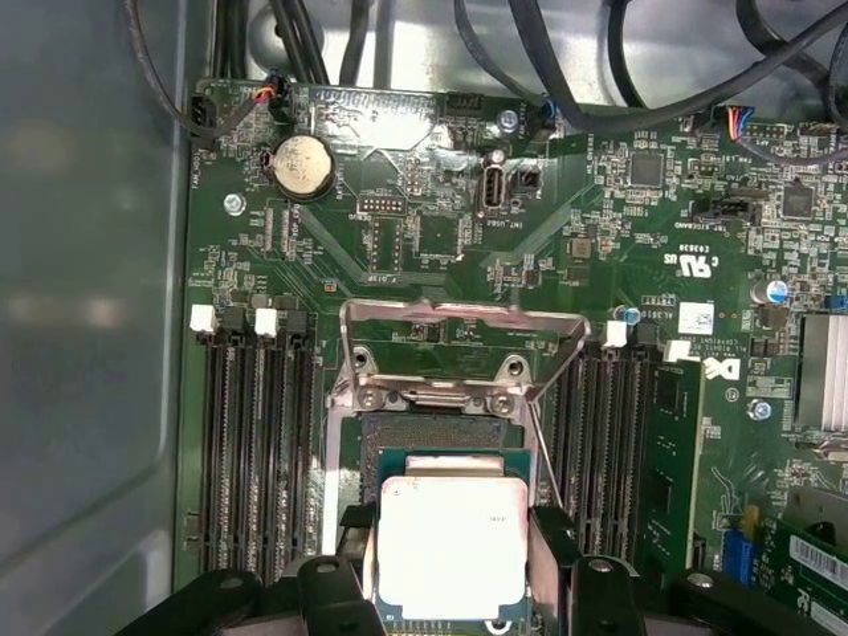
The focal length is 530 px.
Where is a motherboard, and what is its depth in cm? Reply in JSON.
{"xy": [448, 248], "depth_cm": 18.8}
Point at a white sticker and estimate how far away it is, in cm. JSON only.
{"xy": [696, 317], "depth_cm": 19.2}
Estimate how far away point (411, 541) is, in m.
0.143
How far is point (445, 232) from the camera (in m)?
0.188
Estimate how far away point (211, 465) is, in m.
0.184
